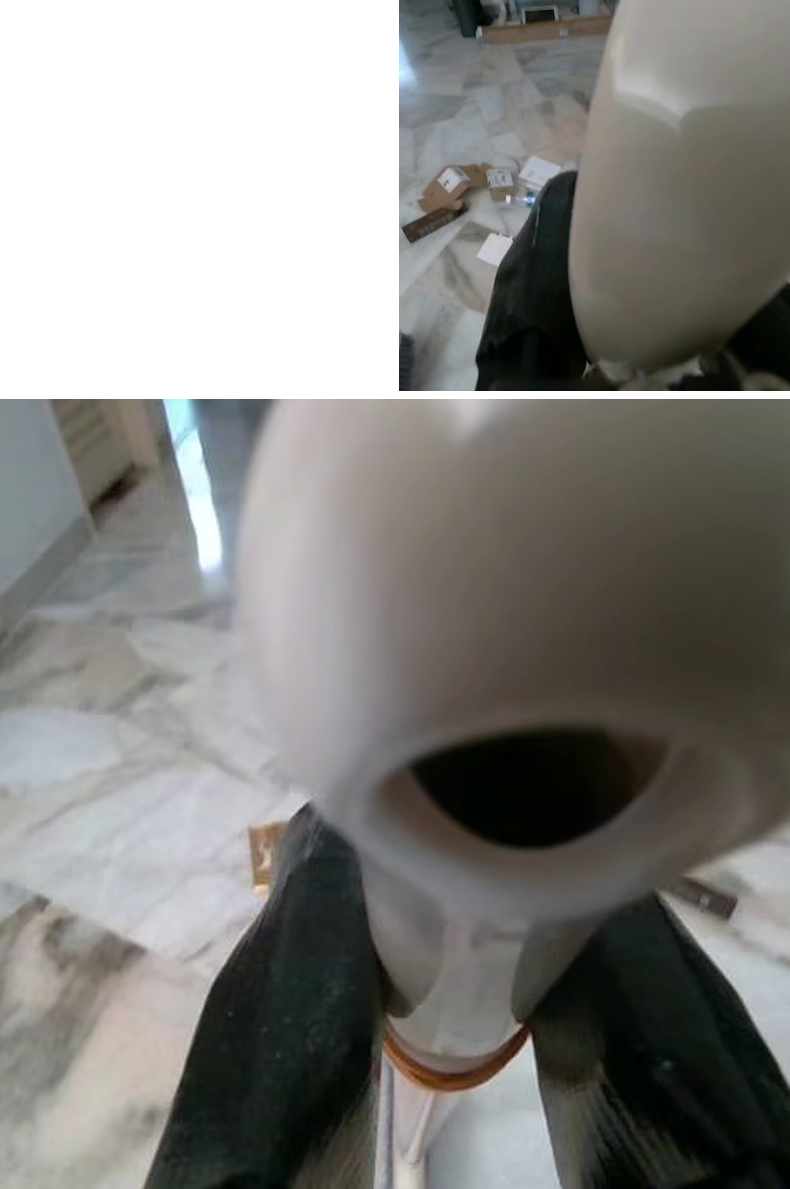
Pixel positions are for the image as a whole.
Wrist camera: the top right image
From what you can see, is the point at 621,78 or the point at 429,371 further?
the point at 429,371

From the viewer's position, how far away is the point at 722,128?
0.05 metres

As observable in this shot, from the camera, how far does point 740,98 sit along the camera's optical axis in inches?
2.12

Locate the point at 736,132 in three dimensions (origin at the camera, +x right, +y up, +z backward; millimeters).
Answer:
(23, 10, -54)

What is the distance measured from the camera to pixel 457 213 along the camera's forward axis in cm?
103.7

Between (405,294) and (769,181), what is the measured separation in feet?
3.28

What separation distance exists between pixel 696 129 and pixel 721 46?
0.01m

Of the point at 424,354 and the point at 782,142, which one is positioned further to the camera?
the point at 424,354

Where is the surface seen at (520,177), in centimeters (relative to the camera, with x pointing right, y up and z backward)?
(-25.0, 6.2, -110.2)

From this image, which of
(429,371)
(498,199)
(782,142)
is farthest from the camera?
(498,199)

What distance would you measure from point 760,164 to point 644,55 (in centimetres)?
2.7

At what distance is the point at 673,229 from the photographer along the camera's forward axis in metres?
0.06

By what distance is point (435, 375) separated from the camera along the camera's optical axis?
735 mm

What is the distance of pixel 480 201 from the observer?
42.76 inches

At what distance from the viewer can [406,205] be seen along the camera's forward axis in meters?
1.08

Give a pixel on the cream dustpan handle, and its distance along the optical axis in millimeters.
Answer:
[692, 180], 58 millimeters

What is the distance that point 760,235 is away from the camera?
59 mm
